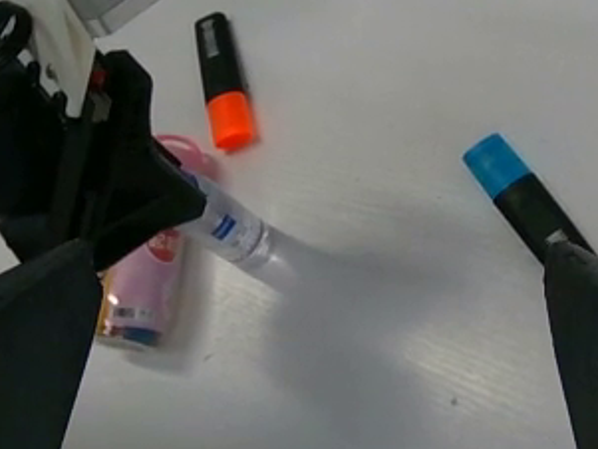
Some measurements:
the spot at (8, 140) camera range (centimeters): 29
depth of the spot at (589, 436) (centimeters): 12
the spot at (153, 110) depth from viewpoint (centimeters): 54
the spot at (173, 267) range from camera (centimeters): 47
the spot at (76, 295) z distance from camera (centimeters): 14
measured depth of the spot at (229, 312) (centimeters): 47
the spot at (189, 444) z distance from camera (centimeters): 45
